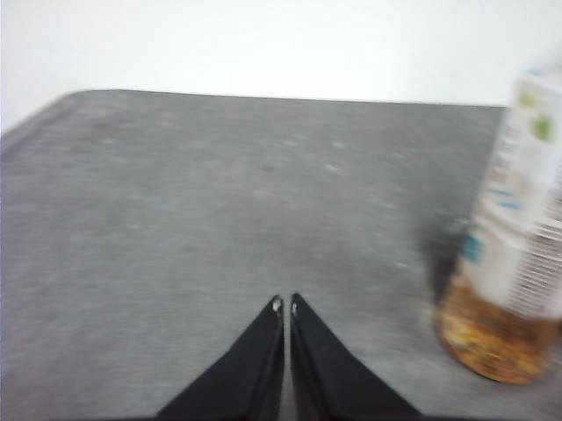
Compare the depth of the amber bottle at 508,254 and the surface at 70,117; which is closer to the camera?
The amber bottle at 508,254
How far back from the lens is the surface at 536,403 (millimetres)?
About 236 millimetres
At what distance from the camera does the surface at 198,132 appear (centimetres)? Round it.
About 56 centimetres
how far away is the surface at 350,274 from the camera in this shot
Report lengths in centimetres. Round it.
About 32 centimetres
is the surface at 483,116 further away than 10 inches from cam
Yep
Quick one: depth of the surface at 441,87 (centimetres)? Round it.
About 69 centimetres
